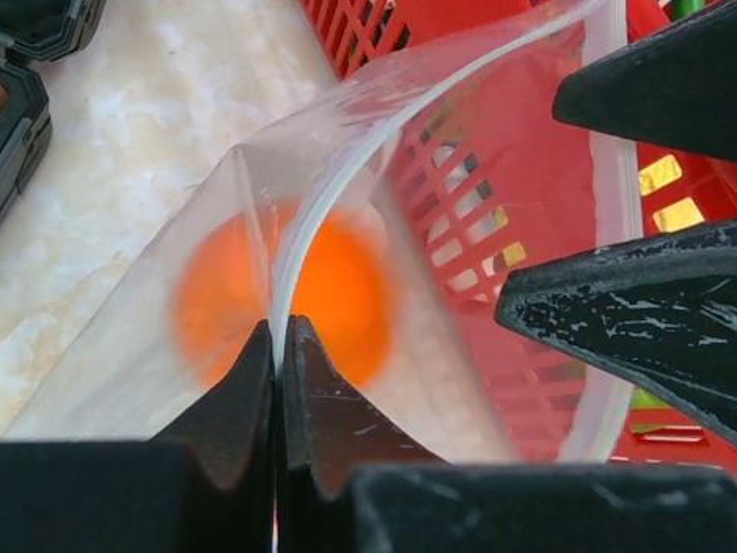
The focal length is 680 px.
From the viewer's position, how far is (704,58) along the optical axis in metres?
0.161

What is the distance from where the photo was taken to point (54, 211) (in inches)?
14.02

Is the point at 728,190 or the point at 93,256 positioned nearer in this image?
the point at 728,190

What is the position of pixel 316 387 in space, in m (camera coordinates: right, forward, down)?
(-0.008, 0.105, 0.017)

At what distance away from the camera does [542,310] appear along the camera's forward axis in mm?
128

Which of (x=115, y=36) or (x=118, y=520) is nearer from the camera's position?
(x=118, y=520)

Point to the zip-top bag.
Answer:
[487,181]

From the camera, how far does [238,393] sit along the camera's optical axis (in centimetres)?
9.9

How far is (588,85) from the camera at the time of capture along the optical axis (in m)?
0.173

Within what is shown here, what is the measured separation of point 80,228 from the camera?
14.13 inches

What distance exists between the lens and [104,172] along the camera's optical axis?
0.373 m

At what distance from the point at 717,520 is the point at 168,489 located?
2.6 cm

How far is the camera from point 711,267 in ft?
0.356

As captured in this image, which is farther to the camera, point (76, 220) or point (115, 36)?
point (115, 36)

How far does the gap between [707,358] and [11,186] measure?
32.2 cm

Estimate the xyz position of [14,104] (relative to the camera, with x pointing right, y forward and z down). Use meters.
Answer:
(-0.176, 0.315, -0.086)

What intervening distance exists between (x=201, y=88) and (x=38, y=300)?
0.539ft

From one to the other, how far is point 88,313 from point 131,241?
4.7 cm
